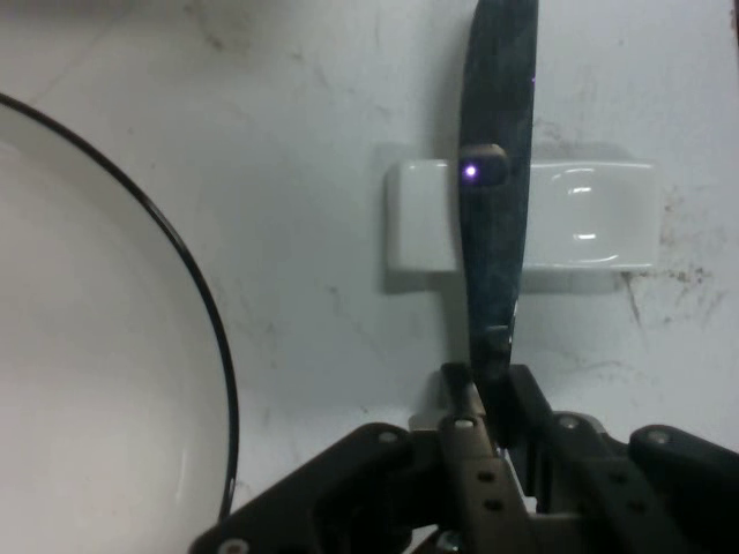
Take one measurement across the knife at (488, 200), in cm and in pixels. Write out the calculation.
Real span: about 1.8 cm
Endpoints: (458, 199), (526, 202)
Span in pixels = sqrt((526 - 458)^2 + (202 - 199)^2) = 68 px
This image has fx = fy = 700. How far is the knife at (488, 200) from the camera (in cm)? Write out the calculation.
Depth = focal length * real span / span in pixels = 700 * 1.8 / 68 = 18.5 cm
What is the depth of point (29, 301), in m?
0.203
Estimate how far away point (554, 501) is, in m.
0.133
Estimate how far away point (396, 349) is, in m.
0.208
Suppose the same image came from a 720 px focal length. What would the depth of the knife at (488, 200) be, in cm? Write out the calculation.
Depth = focal length * real span / span in pixels = 720 * 1.8 / 68 = 19.1 cm
